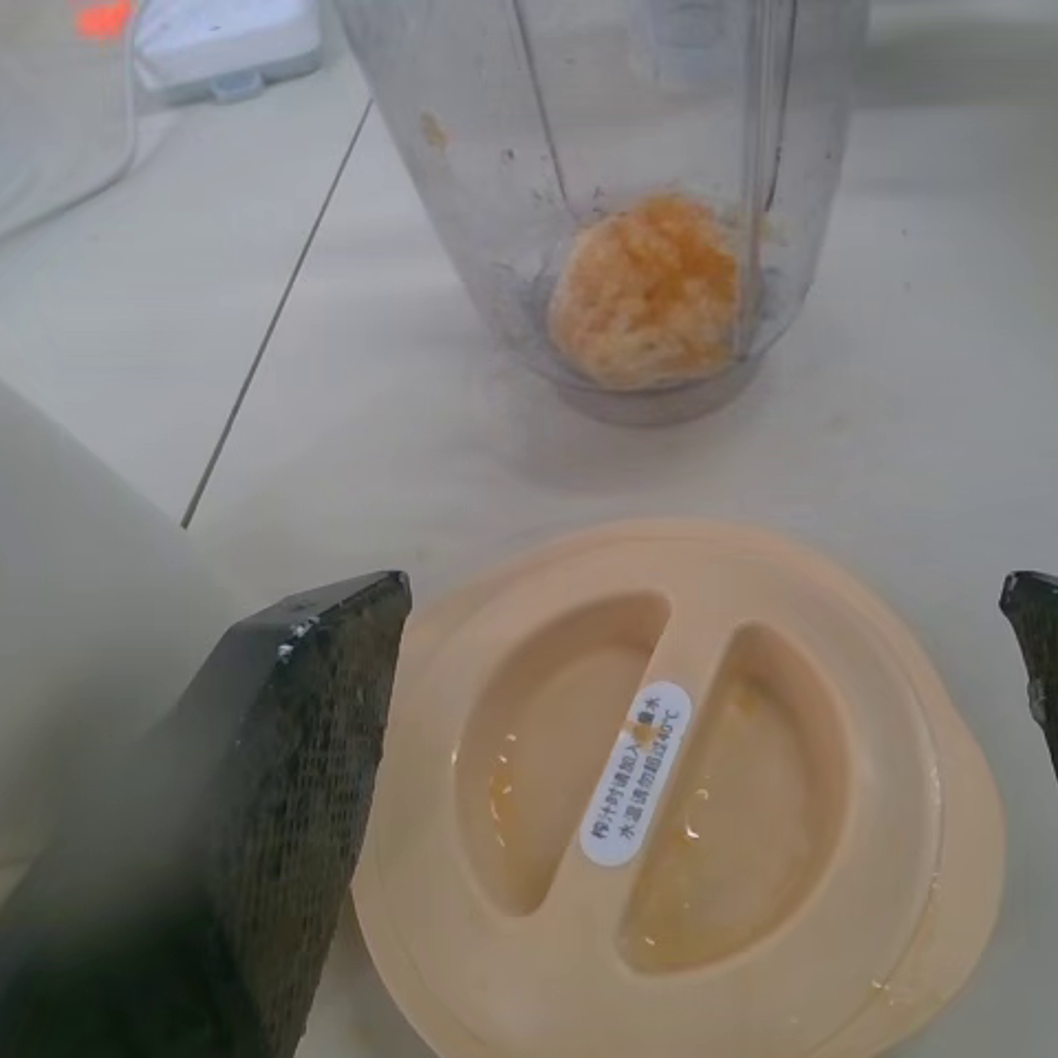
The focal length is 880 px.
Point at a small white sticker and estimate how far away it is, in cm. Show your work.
Location: (616, 825)
Opposite edges: (599, 865), (674, 684)
Size in pixels = √((674 - 599)² + (865 - 684)²) = 196 px
Actual size ≈ 3.8 cm
Depth = focal length × actual size / size in pixels = 880 × 3.8 / 196 = 17.1 cm
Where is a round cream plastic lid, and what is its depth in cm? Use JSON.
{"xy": [684, 816], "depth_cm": 17.2}
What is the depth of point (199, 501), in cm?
26.2
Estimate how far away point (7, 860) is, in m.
0.115
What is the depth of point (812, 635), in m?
0.187
